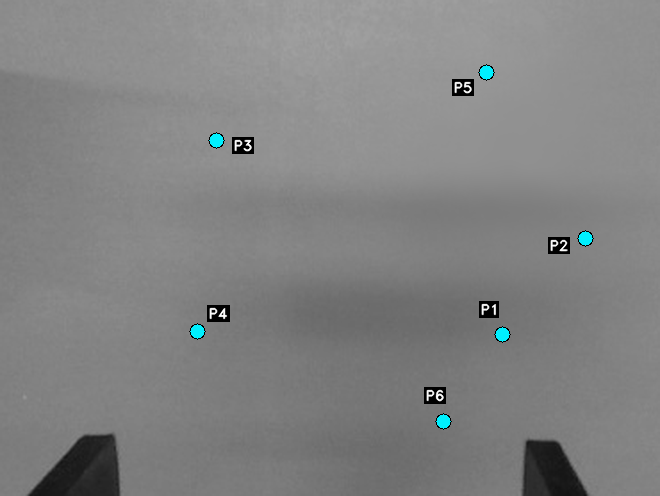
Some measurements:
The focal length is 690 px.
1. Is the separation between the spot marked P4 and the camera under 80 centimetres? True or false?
true
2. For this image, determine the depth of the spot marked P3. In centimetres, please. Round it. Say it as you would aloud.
fifty-six centimetres
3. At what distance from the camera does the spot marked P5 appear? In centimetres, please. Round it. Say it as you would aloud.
fifty-three centimetres
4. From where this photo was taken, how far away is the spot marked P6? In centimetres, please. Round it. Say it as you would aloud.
sixty centimetres
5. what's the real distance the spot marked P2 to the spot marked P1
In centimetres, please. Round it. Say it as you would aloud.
eleven centimetres
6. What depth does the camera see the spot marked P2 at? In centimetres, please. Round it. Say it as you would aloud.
fifty-five centimetres
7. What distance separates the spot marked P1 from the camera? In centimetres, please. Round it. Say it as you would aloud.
fifty-eight centimetres
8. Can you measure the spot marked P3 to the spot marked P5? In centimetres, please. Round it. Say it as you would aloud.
twenty-two centimetres
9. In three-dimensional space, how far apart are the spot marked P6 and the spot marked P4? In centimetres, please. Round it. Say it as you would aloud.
twenty-three centimetres
